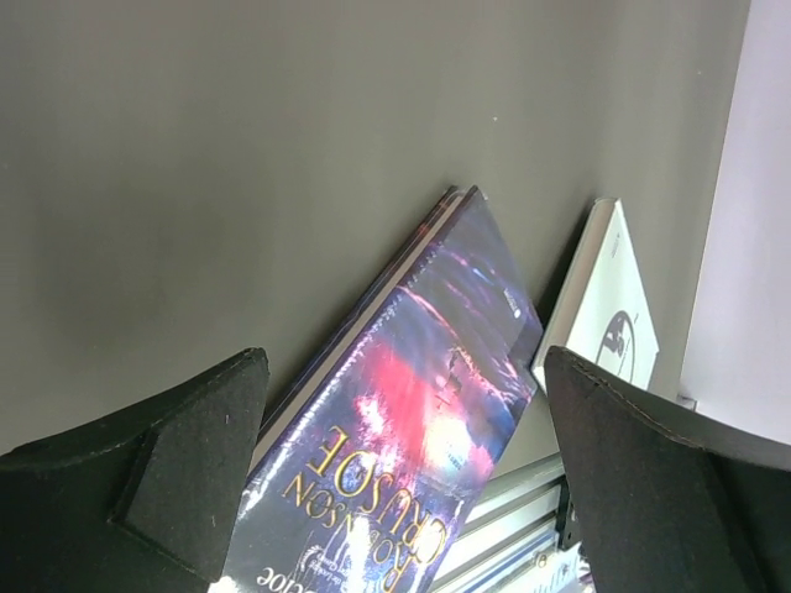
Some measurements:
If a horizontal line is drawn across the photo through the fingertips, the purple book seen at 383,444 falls below it.
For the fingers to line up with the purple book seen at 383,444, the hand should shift 0.9 centimeters left.
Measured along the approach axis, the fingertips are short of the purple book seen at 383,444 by 1.0 centimeters.
